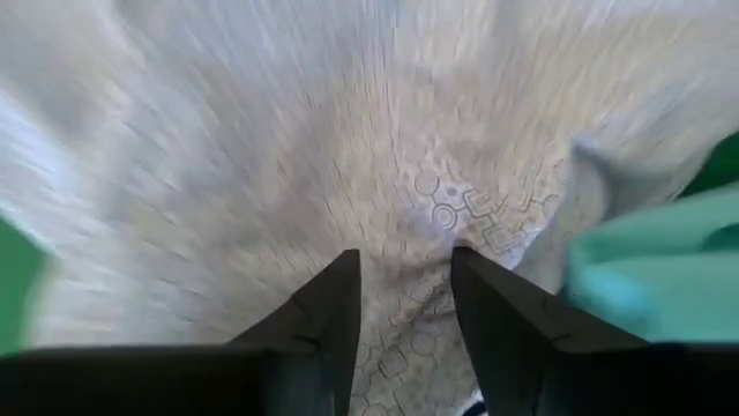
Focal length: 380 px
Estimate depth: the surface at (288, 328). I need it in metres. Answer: Roughly 0.062 m.
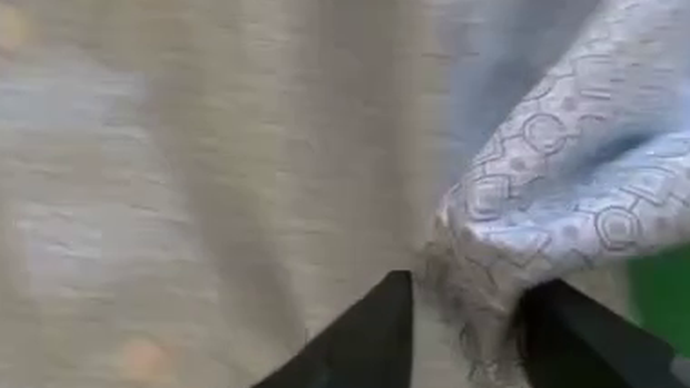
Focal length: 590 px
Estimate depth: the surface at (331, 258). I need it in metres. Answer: Roughly 0.141 m.
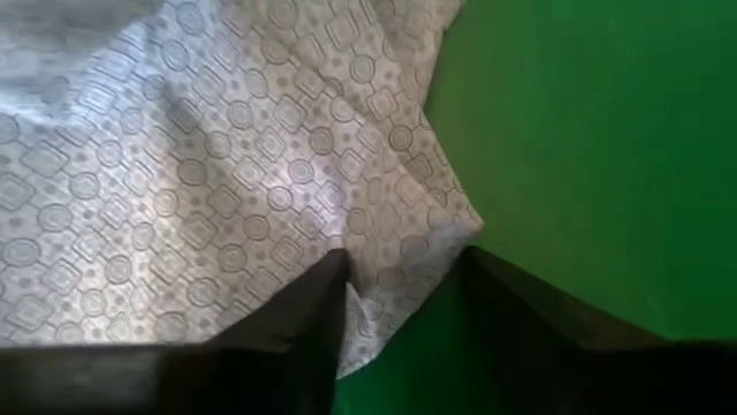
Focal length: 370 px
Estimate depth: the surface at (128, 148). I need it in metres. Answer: Roughly 0.117 m.
